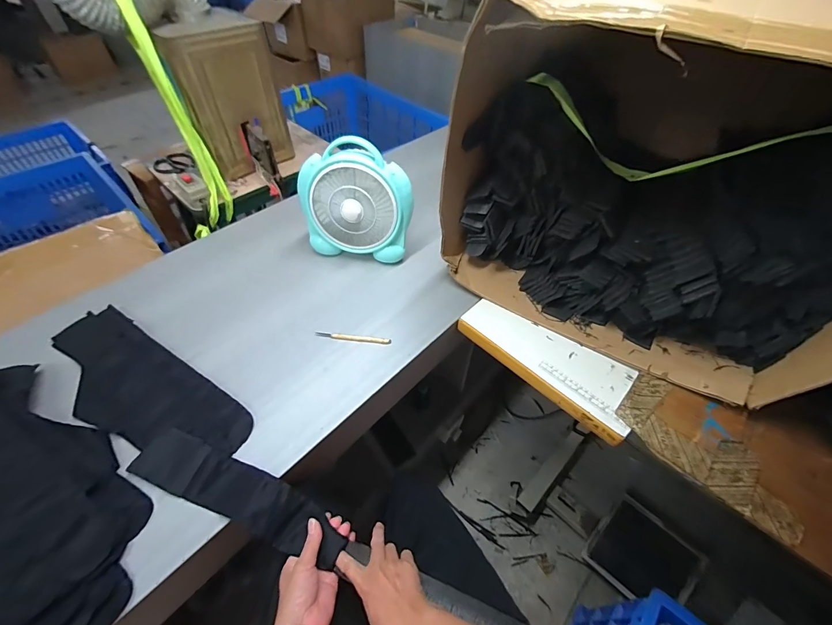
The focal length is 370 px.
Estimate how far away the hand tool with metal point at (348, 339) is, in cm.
72.3
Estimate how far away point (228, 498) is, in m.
0.520
